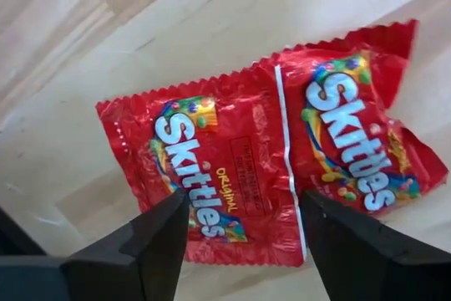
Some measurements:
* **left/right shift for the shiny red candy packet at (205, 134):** left: 1.6 cm
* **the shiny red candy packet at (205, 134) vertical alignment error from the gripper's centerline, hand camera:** up: 2.9 cm
